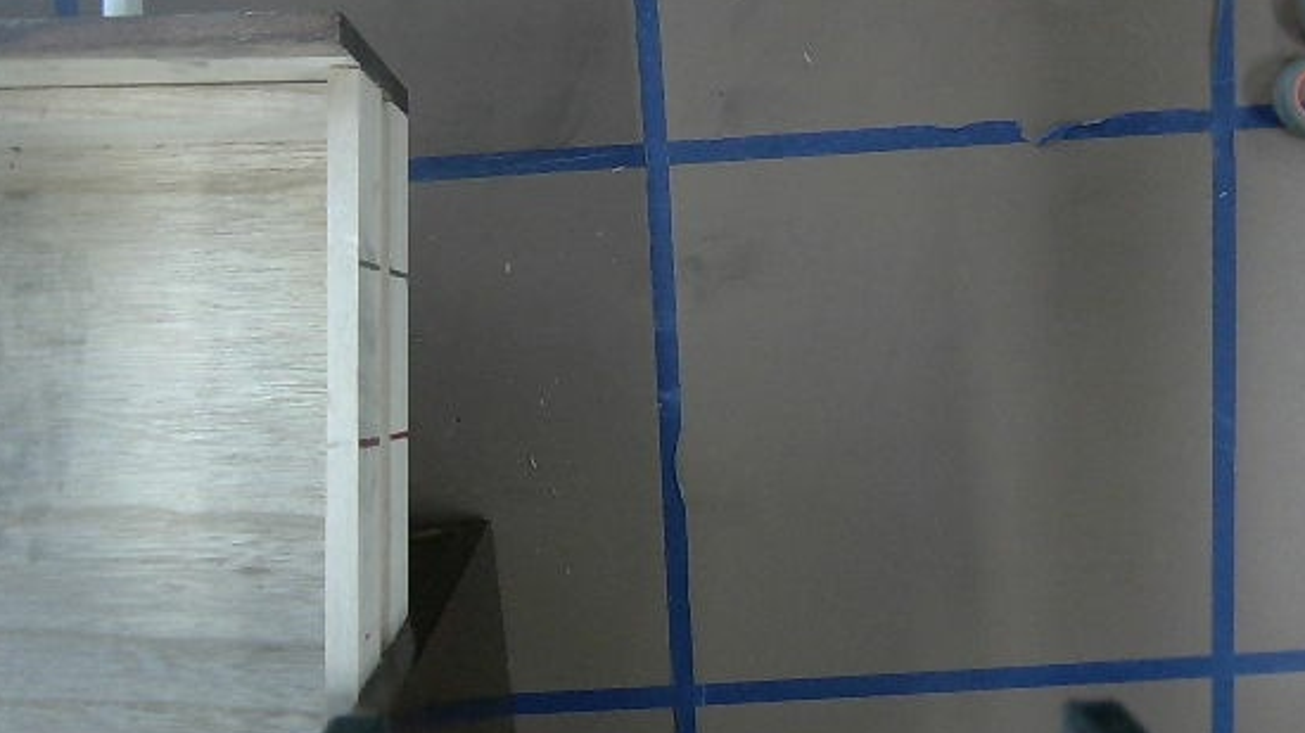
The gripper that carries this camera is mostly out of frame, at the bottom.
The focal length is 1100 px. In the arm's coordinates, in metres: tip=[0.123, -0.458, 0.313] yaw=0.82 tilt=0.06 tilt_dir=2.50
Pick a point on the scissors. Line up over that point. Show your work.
Scissors: at (1299, 115)
Going straight down, the gripper lands at: (675, 433)
Gap right in the picture ≈ 0.255 m
Gap up in the picture ≈ 0.128 m
Picture right, in the arm's axes = (cos(yaw), sin(yaw)) = (cos(0.82), sin(0.82)) = (0.682, 0.731)
Picture up, in the arm's axes = (-sin(yaw), cos(yaw)) = (-0.731, 0.682)
Move = gap right × picture right + gap up × picture up = 0.255 × (0.682, 0.731) + 0.128 × (-0.731, 0.682) = (0.080, 0.274) m
Target = tip + move = (0.123, -0.458) + (0.080, 0.274) = (0.203, -0.184) m
Distance to move = √(0.080² + 0.274²) = 0.285 m
Lined up to begin with (within 0.02 m)? 0.285 ≥ 0.02, so no
